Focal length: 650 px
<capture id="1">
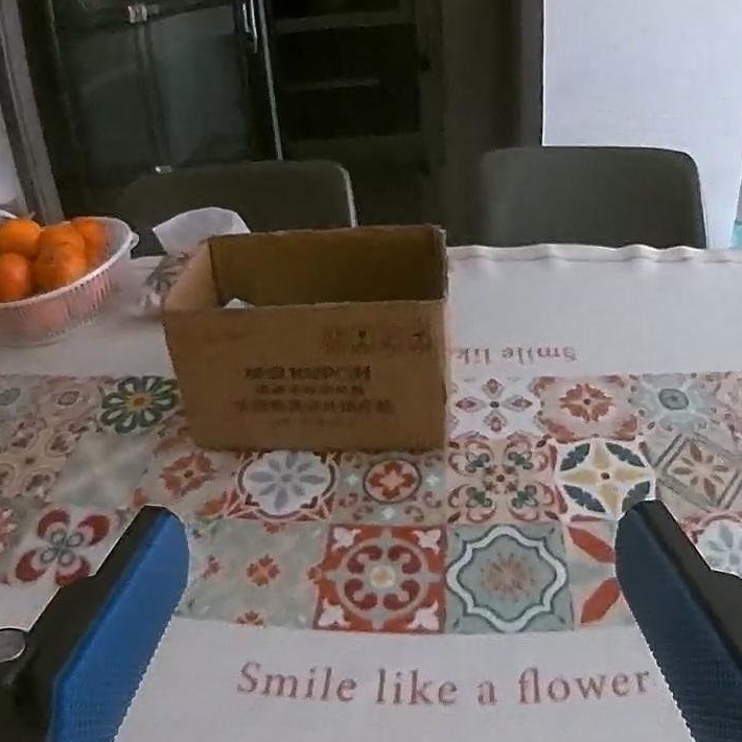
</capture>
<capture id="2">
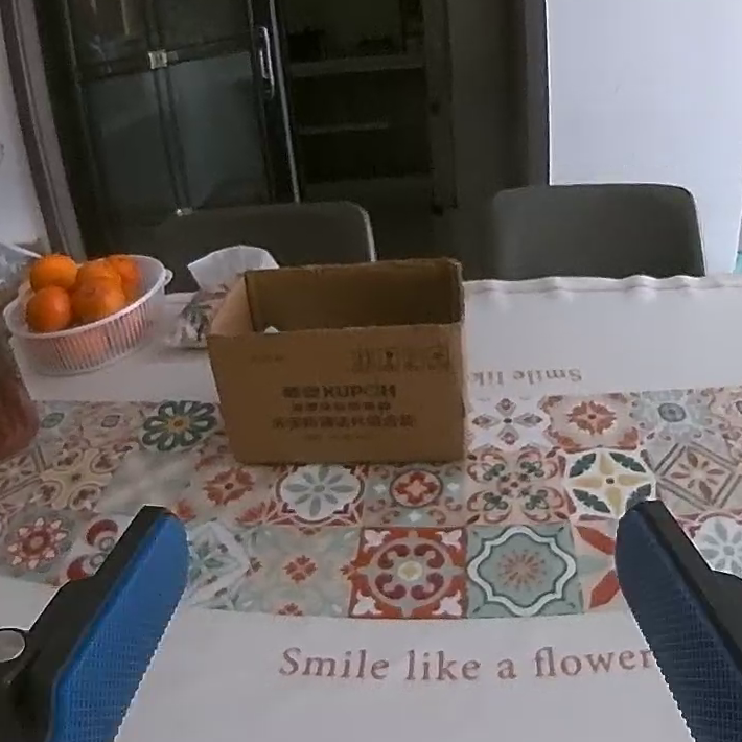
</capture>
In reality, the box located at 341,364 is 23.0 cm wide.
